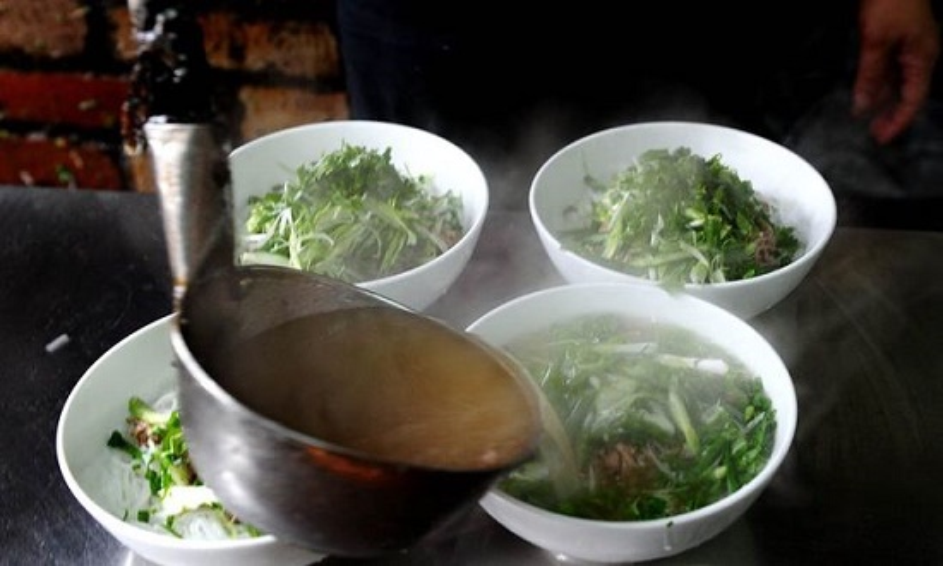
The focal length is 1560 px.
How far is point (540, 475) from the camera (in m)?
0.80
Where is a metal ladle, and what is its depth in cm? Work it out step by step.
Position in the image: (336, 395)
Endpoints: (144, 131), (460, 515)
Size in the image = √((460 − 144)² + (515 − 131)²) = 497 px
Actual size ≈ 24.1 cm
Distance = focal length × actual size ÷ size in the image = 1560 × 24.1 ÷ 497 = 75.6 cm
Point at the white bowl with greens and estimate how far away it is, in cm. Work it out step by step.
Position in the image: (684, 211)
Endpoints: (530, 194), (832, 228)
Size in the image = √((832 − 530)² + (228 − 194)²) = 304 px
Actual size ≈ 19.6 cm
Distance = focal length × actual size ÷ size in the image = 1560 × 19.6 ÷ 304 = 100.6 cm
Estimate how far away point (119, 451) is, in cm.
87.8
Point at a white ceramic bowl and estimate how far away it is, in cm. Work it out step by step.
Position in the image: (707, 143)
Endpoints: (532, 184), (834, 218)
Size in the image = √((834 − 532)² + (218 − 184)²) = 304 px
Actual size ≈ 20.6 cm
Distance = focal length × actual size ÷ size in the image = 1560 × 20.6 ÷ 304 = 105.7 cm
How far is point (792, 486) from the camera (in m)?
0.87
